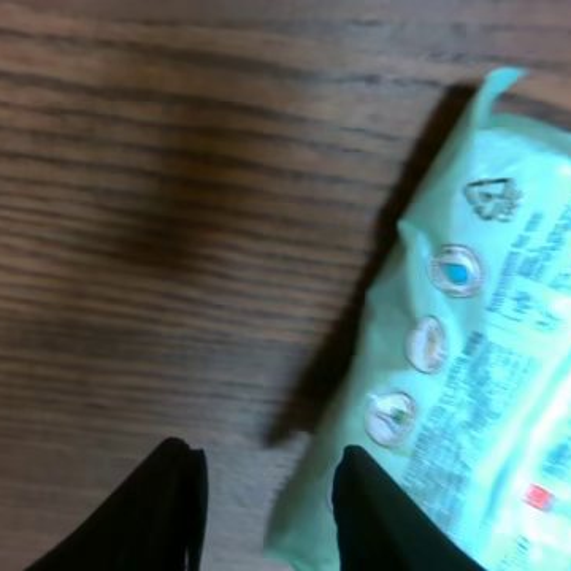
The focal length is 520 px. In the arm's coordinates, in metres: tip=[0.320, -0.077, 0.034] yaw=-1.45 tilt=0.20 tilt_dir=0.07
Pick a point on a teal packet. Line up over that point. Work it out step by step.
Teal packet: at (565, 295)
Where the gripper would land: (260, 371)
Gap right in the picture: about 0.063 m
Gap up in the picture: about 0.029 m
Picture right, in the arm's axes = (cos(yaw), sin(yaw)) = (cos(-1.45), sin(-1.45)) = (0.121, -0.993)
Picture up, in the arm's axes = (-sin(yaw), cos(yaw)) = (0.993, 0.121)
Move = gap right * picture right + gap up * picture up = 0.063 * (0.121, -0.993) + 0.029 * (0.993, 0.121) = (0.036, -0.059) m
Goal = tip + move = (0.320, -0.077) + (0.036, -0.059) = (0.356, -0.136) m
Distance to move = sqrt(0.036^2 + (-0.059)^2) = 0.069 m
Lined up before the move (within 0.02 m)? 0.069 >= 0.02, so no
